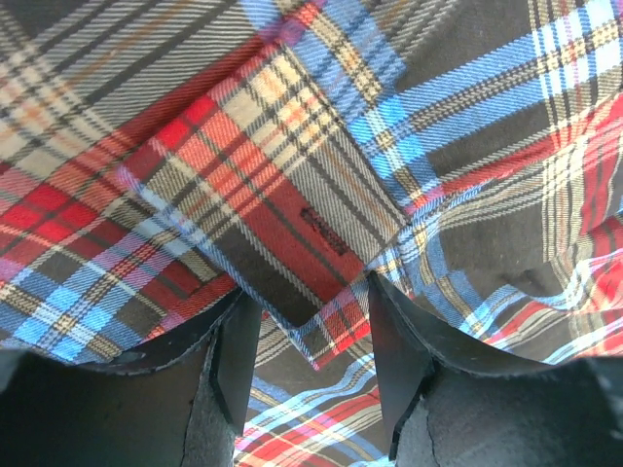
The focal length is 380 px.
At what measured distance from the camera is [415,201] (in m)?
0.126

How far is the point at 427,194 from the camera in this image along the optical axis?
126mm

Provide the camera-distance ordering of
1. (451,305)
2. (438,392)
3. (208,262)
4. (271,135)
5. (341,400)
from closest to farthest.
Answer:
(438,392) < (271,135) < (208,262) < (451,305) < (341,400)

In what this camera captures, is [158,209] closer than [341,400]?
Yes

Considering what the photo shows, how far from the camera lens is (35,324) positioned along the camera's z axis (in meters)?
0.119

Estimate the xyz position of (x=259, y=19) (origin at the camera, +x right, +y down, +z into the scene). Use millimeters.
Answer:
(-15, -55, 96)

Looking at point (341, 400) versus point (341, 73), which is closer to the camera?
point (341, 73)

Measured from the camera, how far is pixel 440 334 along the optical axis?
3.40 inches

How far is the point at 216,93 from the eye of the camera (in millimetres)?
100

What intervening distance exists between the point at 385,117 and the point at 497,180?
4.8 cm

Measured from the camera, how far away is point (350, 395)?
8.45 inches

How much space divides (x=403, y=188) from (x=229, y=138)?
0.056m

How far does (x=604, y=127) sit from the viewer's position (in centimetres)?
13.0

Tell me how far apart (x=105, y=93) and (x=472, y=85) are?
0.099m

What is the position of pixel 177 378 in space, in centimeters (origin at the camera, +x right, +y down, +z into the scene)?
(-2.3, 2.3, 6.1)

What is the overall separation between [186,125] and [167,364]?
0.210 ft

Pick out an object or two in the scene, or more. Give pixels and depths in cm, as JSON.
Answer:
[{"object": "buttonhole", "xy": [326, 233], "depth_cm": 12.4}]

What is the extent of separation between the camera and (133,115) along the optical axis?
10.2cm
